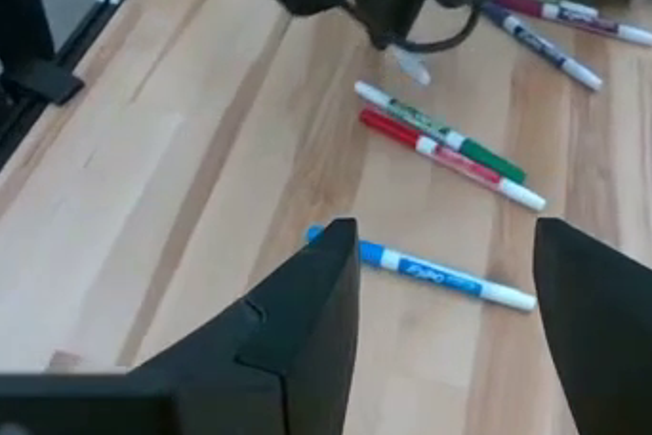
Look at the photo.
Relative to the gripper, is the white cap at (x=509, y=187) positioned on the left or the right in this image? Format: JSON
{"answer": "right"}
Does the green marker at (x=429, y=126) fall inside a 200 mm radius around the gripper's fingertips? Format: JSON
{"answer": false}
